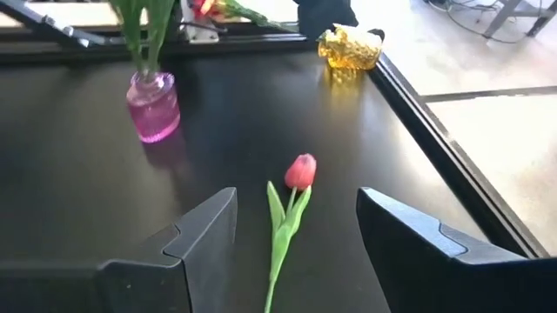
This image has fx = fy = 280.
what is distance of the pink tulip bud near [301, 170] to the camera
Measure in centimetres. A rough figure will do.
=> around 34 centimetres
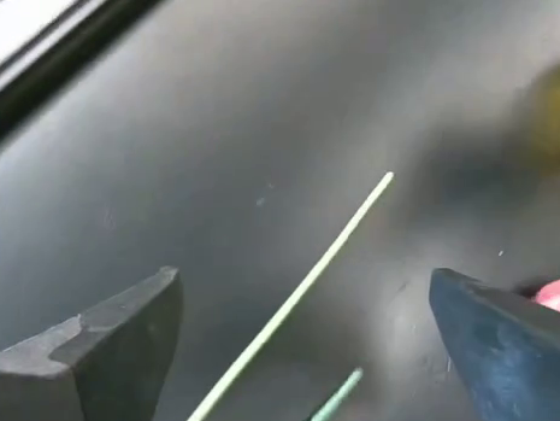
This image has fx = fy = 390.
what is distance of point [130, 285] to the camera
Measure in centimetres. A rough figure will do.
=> around 21 centimetres
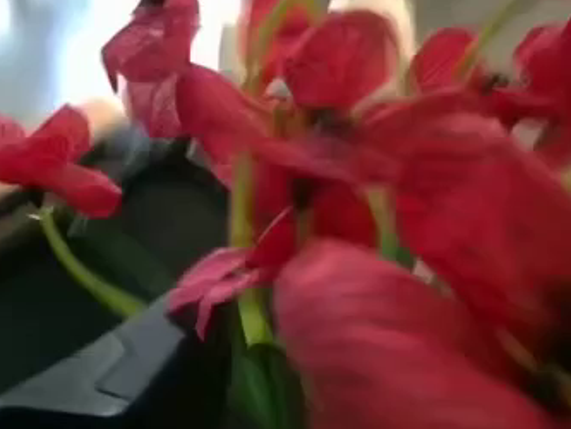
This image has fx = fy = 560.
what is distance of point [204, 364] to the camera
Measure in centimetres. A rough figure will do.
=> around 9 centimetres
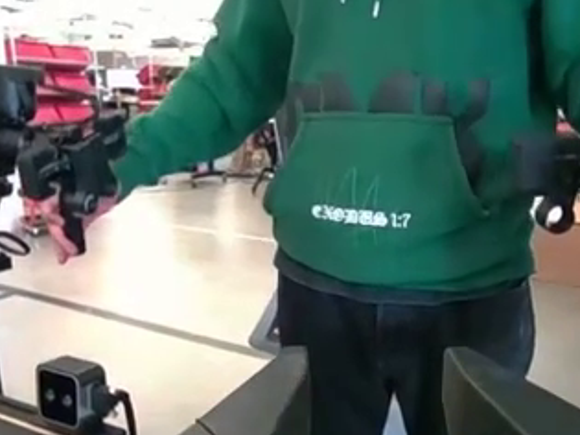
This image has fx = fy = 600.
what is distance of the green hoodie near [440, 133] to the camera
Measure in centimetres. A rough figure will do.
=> around 56 centimetres
